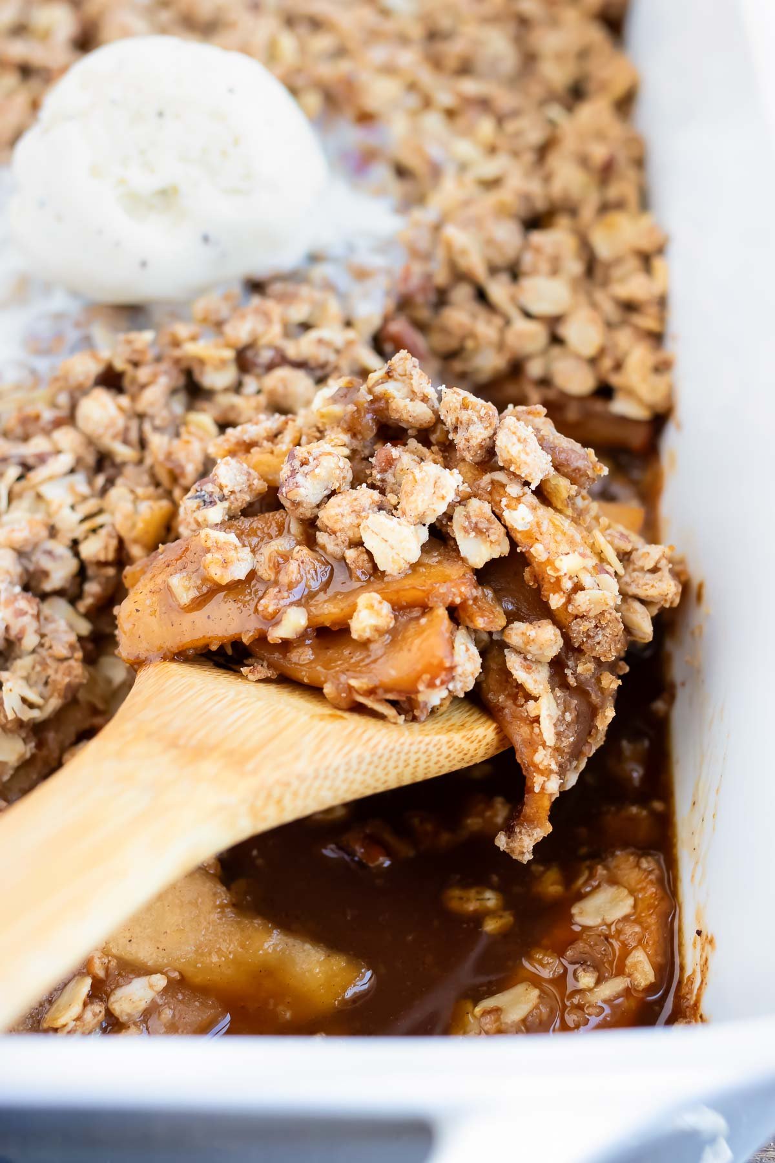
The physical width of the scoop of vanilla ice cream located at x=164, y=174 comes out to 0.058 m.
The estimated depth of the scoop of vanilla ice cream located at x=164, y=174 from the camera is 0.301 m.
